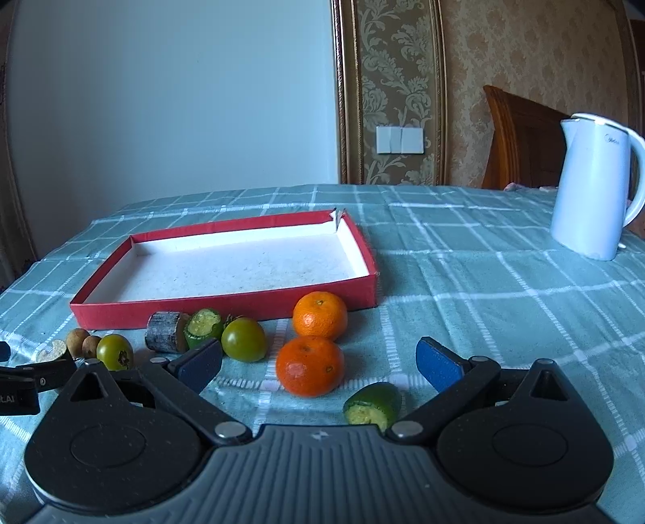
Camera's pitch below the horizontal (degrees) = 27°
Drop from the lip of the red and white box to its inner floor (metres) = 0.03 meters
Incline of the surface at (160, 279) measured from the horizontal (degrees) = 1°
